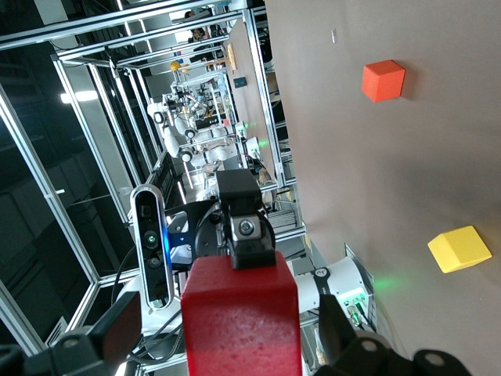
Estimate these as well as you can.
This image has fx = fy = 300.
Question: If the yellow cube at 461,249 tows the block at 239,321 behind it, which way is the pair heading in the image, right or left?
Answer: right

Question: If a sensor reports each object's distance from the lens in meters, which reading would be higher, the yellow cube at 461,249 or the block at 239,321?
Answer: the yellow cube

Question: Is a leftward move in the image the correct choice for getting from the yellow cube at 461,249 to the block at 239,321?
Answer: yes

